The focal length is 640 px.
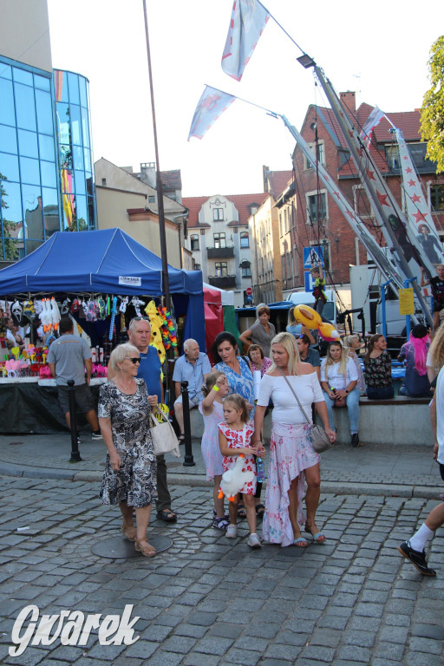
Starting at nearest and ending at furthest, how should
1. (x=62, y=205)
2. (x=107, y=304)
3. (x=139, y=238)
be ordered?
1. (x=107, y=304)
2. (x=62, y=205)
3. (x=139, y=238)

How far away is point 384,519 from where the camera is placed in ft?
19.3

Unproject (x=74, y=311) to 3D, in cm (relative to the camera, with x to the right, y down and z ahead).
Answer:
(-286, -41, 1230)

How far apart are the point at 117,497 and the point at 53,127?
24.8 metres

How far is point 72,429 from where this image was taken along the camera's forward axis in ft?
29.1

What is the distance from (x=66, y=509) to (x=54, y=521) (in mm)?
426

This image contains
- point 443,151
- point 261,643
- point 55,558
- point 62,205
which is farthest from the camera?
point 62,205

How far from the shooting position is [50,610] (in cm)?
416

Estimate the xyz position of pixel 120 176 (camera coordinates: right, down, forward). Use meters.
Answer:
(-7.59, -11.77, 47.75)

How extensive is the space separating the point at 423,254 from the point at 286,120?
506 centimetres

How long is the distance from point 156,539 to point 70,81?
28.4 m

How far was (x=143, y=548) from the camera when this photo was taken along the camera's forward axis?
16.9 feet

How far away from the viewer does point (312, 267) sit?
1819 cm

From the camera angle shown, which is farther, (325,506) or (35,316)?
(35,316)

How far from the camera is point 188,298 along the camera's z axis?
41.4 ft

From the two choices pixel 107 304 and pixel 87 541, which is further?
pixel 107 304

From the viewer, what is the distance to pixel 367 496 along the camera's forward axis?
670cm

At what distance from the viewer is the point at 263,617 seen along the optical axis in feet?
12.9

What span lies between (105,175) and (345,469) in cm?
4382

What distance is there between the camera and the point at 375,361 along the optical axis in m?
9.16

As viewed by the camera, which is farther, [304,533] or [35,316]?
[35,316]

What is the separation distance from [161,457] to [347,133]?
34.9 feet

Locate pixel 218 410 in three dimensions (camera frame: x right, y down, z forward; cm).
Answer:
(-3, 72, 586)
